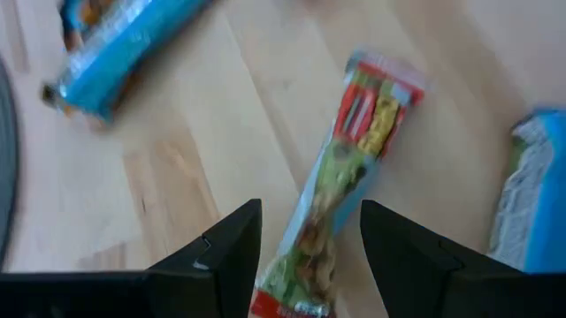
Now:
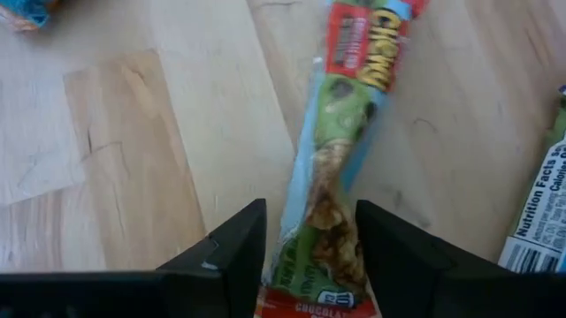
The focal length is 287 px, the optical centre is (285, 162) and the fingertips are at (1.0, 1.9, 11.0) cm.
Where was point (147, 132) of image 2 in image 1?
[186, 193]
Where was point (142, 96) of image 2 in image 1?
[181, 165]
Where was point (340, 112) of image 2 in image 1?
[336, 170]
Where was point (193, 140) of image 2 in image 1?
[221, 195]
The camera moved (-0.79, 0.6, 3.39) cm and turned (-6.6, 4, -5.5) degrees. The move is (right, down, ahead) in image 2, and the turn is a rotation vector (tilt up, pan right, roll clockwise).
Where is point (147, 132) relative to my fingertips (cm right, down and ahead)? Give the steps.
Same point in image 1: (186, 193)
Lens distortion: small, but the parallax is too slight for a reliable depth
Depth by eye ~ 12.3 cm
Right of the camera = (x - centre x) * depth / focal length = (147 - 285) * 12.3 / 287 = -5.9 cm
Down from the camera = (y - centre y) * depth / focal length = (132 - 162) * 12.3 / 287 = -1.3 cm
From the fingertips = (right, down, depth) - fingertips = (-5.9, -1.3, 12.3) - (1.0, 1.9, 11.0) = (-6.9, -3.2, 1.3) cm
Between the fingers? no
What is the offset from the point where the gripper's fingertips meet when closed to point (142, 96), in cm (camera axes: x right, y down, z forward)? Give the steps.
Same point in image 1: (181, 165)
Lens distortion: small
Without the rotation = (181, 165) rotated by (6.6, -4, 5.5) degrees = (159, 120)
Parallax in y = 120 - 96 = 24 px
Pixels from centre = 120 - 162 = -42 px
Depth = (focal length * move down - pixels from centre * move ahead) / parallax = (287 * 0.6 - (-42) * 3.39) / 24 = (172.2 - (-142.38)) / 24 = 314.58 / 24 = 13.1 cm
Right of the camera = (x - centre x) * depth / focal length = (142 - 285) * 13.1 / 287 = -6.5 cm
Down from the camera = (y - centre y) * depth / focal length = (96 - 162) * 13.1 / 287 = -3.0 cm
From the fingertips = (right, down, depth) - fingertips = (-6.5, -3.0, 13.1) - (1.0, 1.9, 11.0) = (-7.5, -4.9, 2.1) cm
Between the fingers? no
